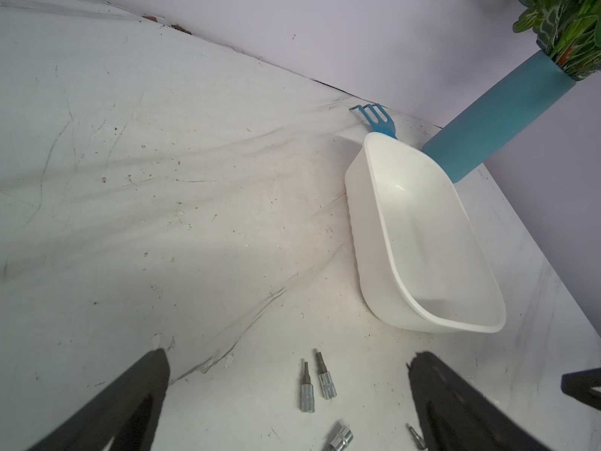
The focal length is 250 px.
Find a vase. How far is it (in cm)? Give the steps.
Location: (527, 91)
Endpoints: (482, 95), (515, 135)
Size in the image = √((515 − 482)² + (135 − 95)²) = 52 px
Actual size ≈ 8.4 cm
Depth = focal length × actual size / size in the image = 250 × 8.4 / 52 = 40.4 cm
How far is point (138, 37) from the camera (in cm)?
34.2
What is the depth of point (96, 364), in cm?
16.7
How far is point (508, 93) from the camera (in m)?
0.402
